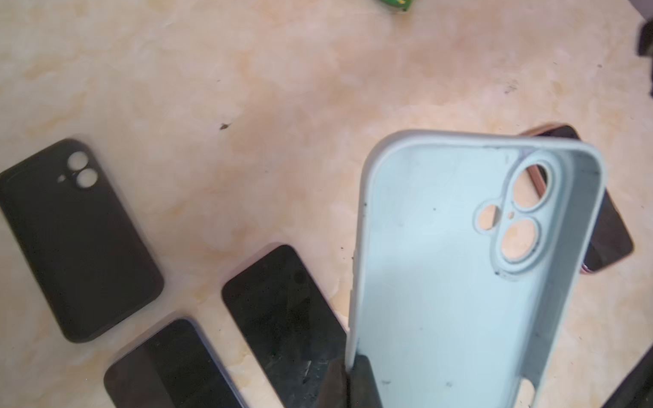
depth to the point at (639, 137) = 33.0 cm
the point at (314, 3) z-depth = 33.5 cm
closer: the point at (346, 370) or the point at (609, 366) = The point at (346, 370)
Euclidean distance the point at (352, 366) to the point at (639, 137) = 46.7 cm
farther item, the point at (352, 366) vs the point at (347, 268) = The point at (347, 268)
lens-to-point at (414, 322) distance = 9.9 cm
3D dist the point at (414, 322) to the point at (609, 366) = 31.5 cm
